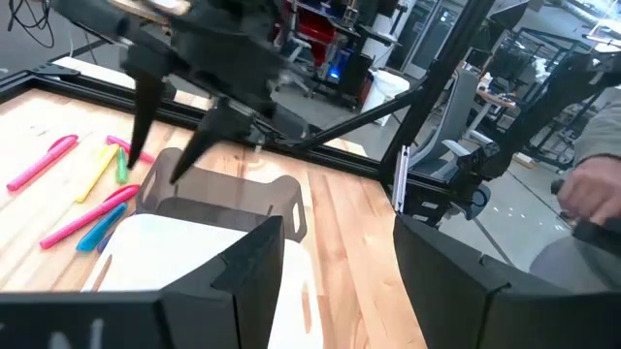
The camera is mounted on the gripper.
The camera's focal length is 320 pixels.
With the gripper as reference, the green marker seen at x=123, y=178 sits to the left.
The move that takes the tool tip to the blue marker seen at x=93, y=237, in its own frame, is 26.2 cm to the left, 13.1 cm down and 21.5 cm forward.
Along the gripper's pointing direction, the green marker seen at x=123, y=178 lies ahead of the fingertips by 32.9 cm.
